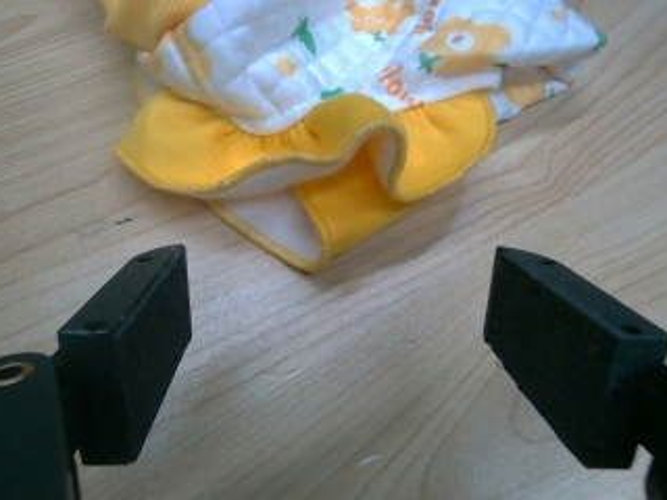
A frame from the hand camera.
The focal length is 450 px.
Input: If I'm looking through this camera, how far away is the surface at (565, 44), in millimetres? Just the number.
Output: 158
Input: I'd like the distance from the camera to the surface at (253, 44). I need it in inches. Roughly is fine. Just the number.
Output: 5
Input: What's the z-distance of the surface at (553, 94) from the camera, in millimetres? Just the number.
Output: 184
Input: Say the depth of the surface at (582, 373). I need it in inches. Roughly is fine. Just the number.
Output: 3
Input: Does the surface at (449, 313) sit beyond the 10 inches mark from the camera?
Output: nope
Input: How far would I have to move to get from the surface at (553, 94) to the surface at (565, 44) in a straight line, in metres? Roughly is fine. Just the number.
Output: 0.03
